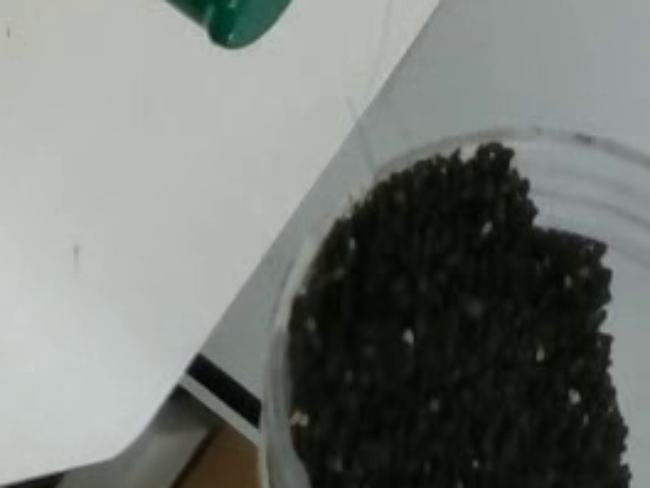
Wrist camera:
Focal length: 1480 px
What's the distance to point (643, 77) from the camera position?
approx. 100.0 cm
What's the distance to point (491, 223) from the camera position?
approx. 18.7 cm
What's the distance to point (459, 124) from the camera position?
approx. 105.6 cm
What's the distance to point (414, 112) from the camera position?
approx. 106.6 cm
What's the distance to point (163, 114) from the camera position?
approx. 64.6 cm
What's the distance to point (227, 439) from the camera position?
approx. 148.3 cm
